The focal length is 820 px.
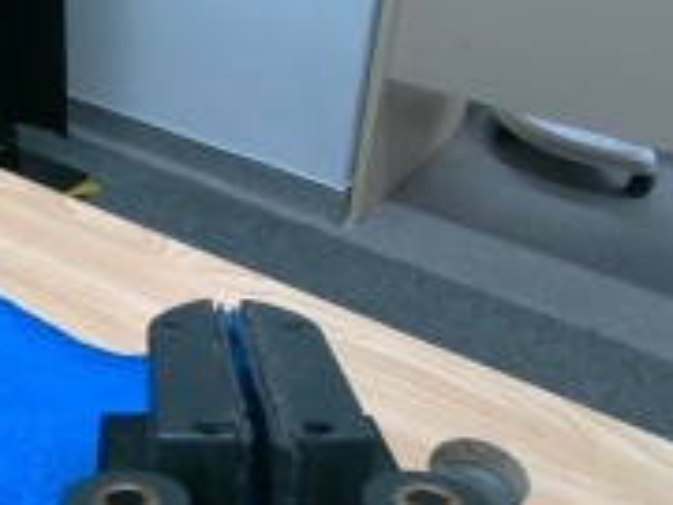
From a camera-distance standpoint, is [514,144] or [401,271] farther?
[514,144]

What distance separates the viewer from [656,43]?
4.536ft

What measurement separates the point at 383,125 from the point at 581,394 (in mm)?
645

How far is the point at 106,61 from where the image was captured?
189.1 cm

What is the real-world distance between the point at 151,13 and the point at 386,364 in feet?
4.793

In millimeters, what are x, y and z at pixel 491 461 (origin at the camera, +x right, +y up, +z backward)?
(79, -110, -446)

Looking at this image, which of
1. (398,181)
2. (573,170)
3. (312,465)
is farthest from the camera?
(573,170)

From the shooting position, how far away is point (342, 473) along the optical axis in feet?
0.256

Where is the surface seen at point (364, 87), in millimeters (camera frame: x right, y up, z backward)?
(44, 310, -1619)

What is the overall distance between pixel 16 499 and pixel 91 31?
6.309 ft

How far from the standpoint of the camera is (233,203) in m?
1.776

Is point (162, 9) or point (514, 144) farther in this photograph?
point (514, 144)

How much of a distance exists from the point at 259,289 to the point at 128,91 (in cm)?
148.1

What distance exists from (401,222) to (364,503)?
5.665ft

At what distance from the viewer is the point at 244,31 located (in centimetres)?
167.8

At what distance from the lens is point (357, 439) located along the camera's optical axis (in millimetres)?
79

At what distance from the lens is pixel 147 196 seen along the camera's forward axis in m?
1.767

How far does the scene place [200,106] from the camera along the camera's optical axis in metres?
1.824

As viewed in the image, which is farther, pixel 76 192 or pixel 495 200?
pixel 495 200

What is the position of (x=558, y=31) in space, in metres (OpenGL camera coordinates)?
(0.342, 0.350, -1.441)

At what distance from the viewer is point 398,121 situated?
1.770 meters

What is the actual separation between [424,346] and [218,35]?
4.357 feet

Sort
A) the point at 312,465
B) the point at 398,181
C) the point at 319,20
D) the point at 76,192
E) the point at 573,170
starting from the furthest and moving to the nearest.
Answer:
1. the point at 573,170
2. the point at 398,181
3. the point at 76,192
4. the point at 319,20
5. the point at 312,465
